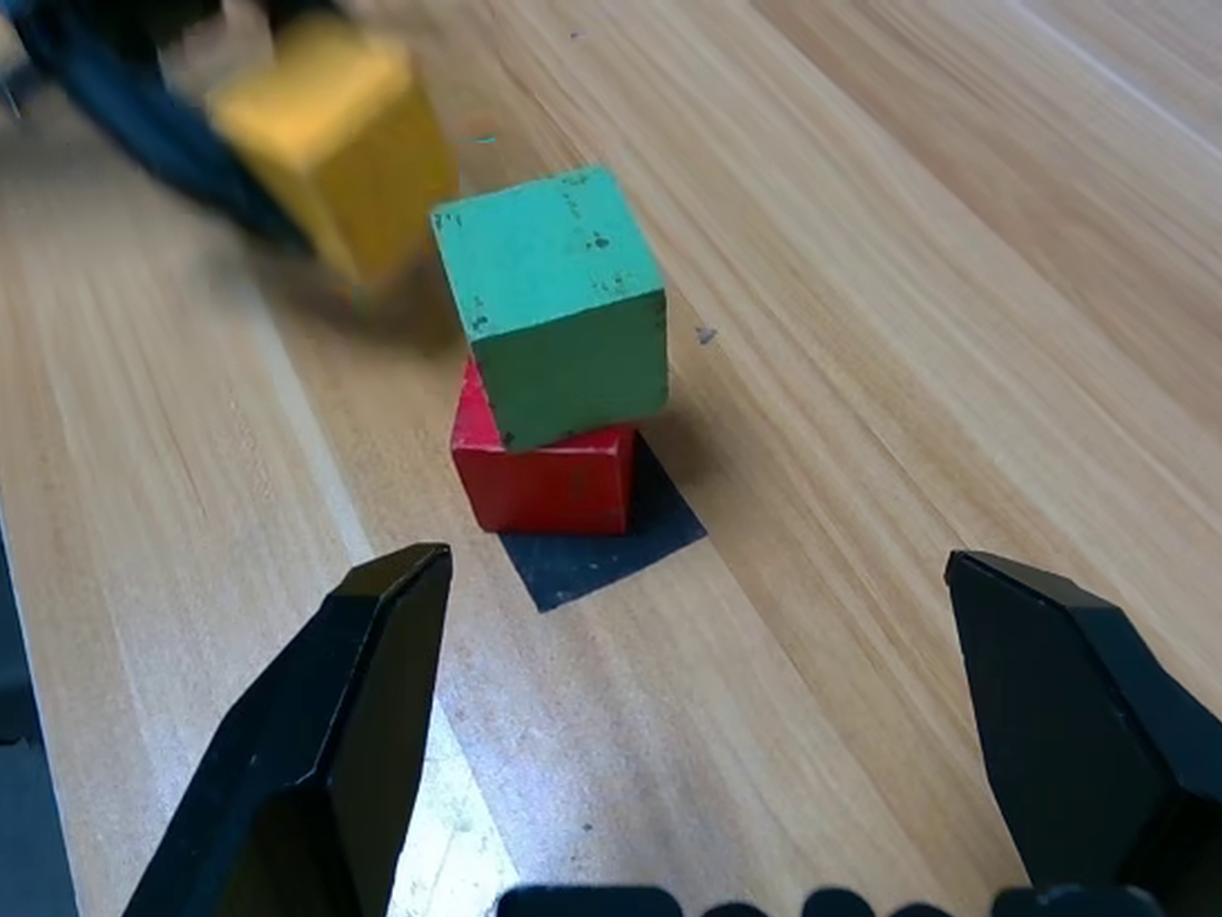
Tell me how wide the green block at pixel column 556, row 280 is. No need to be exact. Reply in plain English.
Width-wise, the green block at pixel column 556, row 280 comes in at 4 cm.
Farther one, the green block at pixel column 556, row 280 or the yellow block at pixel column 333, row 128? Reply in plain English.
Comparing the yellow block at pixel column 333, row 128 and the green block at pixel column 556, row 280, the more distant object is the yellow block.
